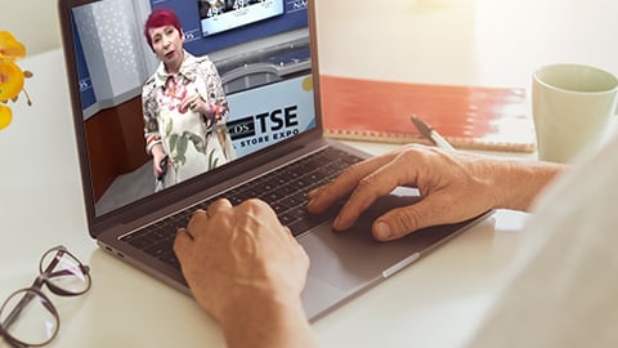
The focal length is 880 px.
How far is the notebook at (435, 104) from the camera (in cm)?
125.6
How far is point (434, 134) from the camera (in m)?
1.202
